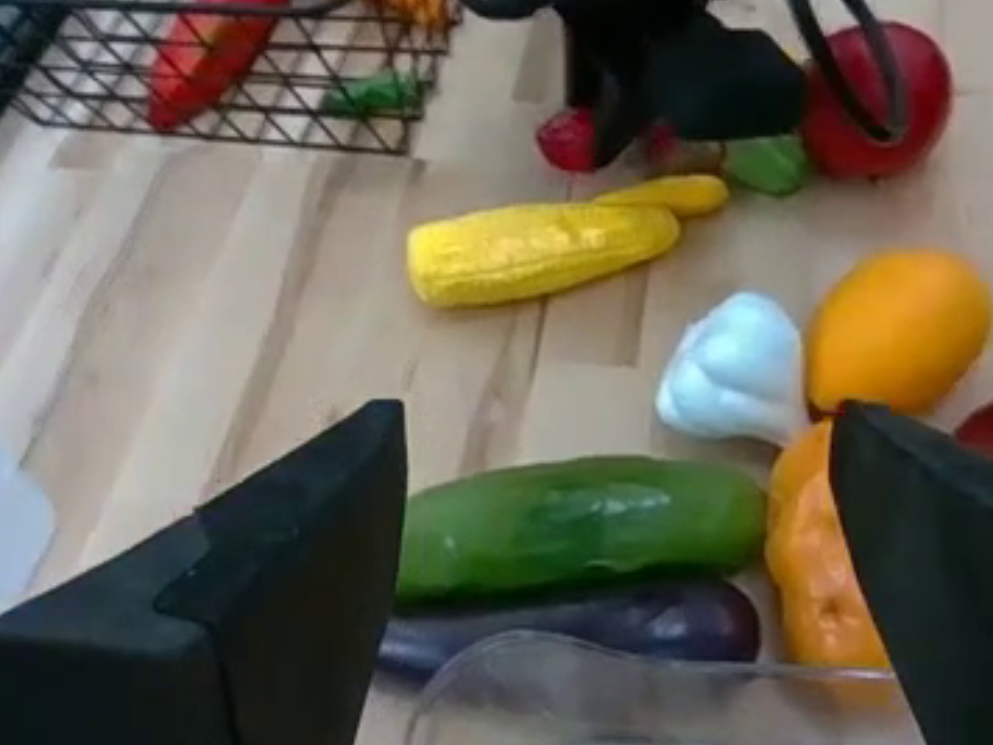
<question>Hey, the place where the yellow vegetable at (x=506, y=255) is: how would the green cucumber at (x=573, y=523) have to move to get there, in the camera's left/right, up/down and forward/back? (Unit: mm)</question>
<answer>left: 26, up: 95, forward: 73</answer>
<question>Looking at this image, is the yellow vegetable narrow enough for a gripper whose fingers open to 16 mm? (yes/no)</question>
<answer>No</answer>
